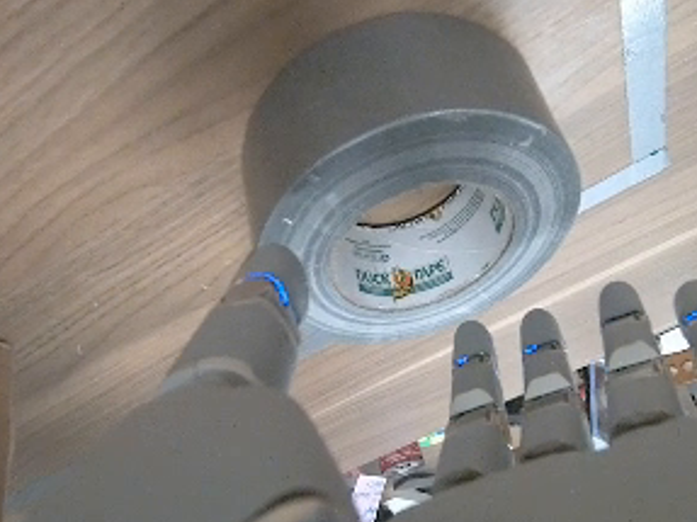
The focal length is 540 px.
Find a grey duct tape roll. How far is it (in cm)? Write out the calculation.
Location: (411, 183)
Edges: (268, 242), (542, 105)
Size in pixels = sqrt((542 - 268)**2 + (242 - 105)**2) = 306 px
Real size ~ 10.8 cm
Depth = focal length * real size / size in pixels = 540 * 10.8 / 306 = 19.1 cm
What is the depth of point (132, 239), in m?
0.25
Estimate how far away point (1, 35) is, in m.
0.16
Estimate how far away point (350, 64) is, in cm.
18.5
